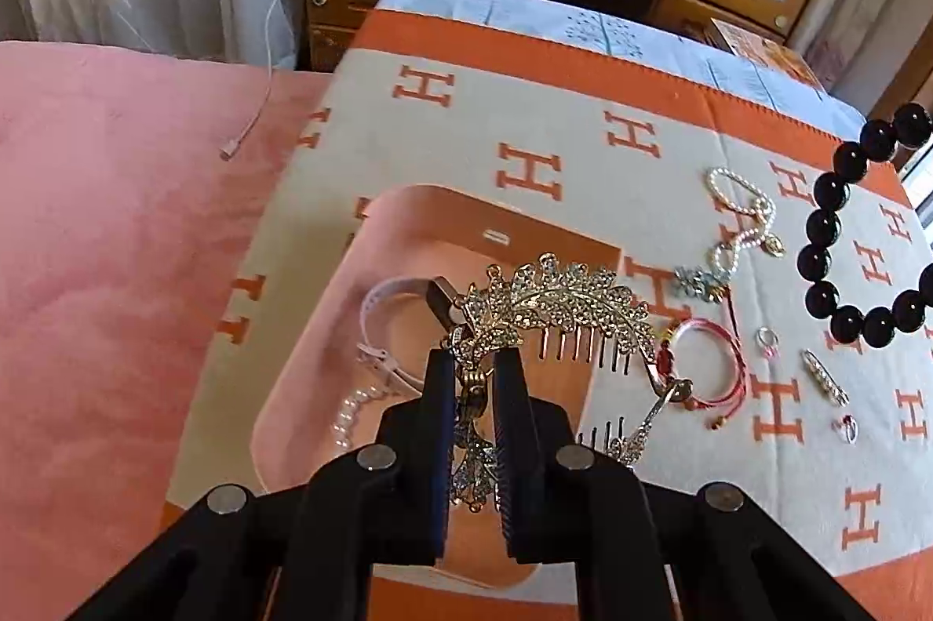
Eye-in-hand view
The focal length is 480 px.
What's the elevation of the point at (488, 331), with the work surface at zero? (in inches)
Its height is 5.0 inches.
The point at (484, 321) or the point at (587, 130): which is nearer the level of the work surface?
The point at (587, 130) is lower.
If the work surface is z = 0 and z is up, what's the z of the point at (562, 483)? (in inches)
Its height is 6.3 inches.
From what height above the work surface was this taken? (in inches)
The camera is at 9.5 inches.
